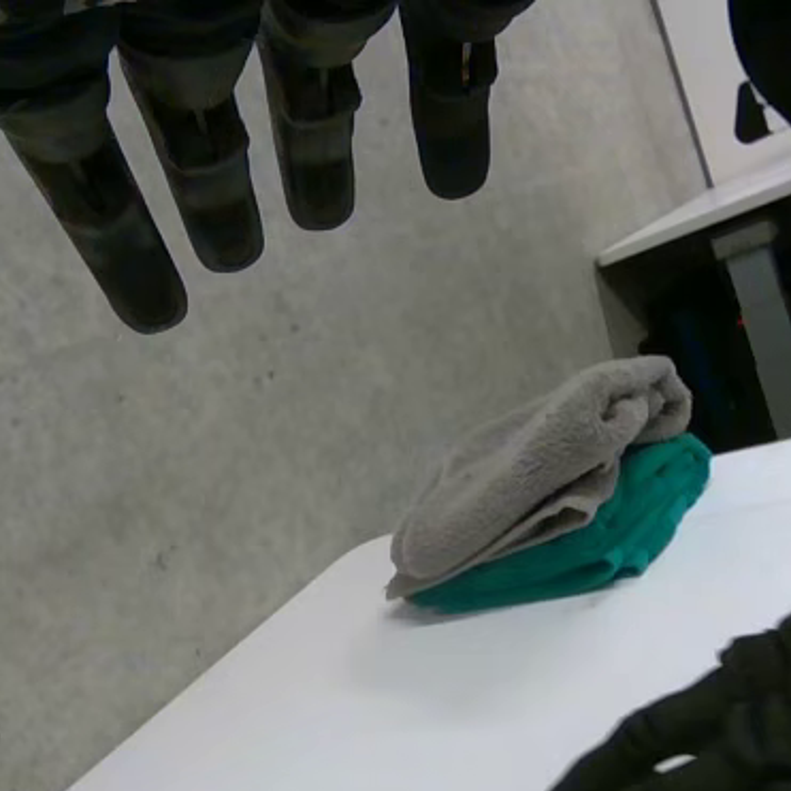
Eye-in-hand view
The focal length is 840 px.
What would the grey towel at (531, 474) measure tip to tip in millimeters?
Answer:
245 mm
